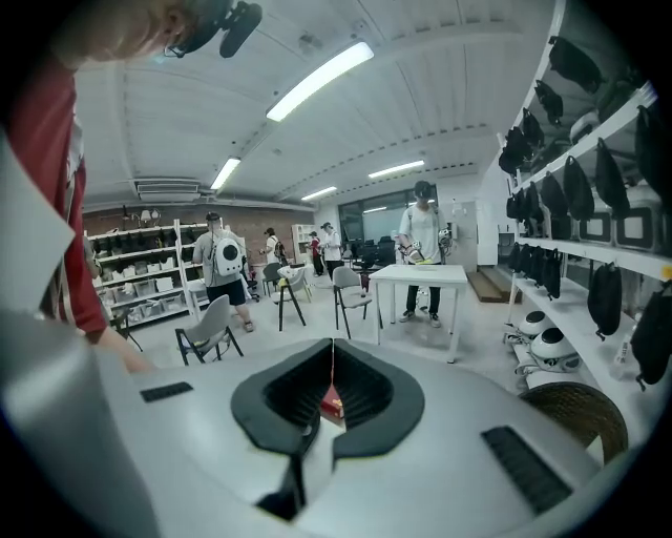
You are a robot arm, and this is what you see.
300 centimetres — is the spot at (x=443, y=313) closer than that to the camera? Yes.
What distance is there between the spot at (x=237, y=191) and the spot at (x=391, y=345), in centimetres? Approx. 492.1 centimetres.
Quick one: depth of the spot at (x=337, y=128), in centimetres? Approx. 204.2 centimetres.
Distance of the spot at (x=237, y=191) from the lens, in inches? Approx. 149.7 inches.
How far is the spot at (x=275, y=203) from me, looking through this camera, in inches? Approx. 180.0 inches.
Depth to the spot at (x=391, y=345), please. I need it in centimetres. Approx. 149.3 centimetres.
